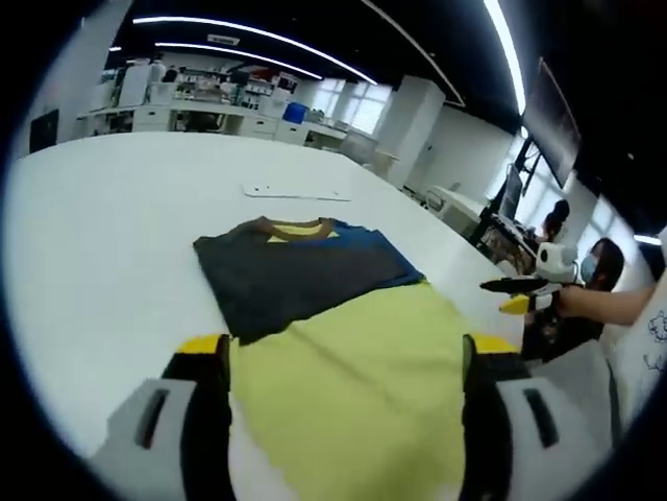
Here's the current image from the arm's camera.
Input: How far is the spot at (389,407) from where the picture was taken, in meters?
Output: Looks like 0.170 meters.
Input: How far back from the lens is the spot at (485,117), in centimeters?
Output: Around 368.7 centimeters.
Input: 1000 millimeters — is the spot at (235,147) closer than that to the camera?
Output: Yes.
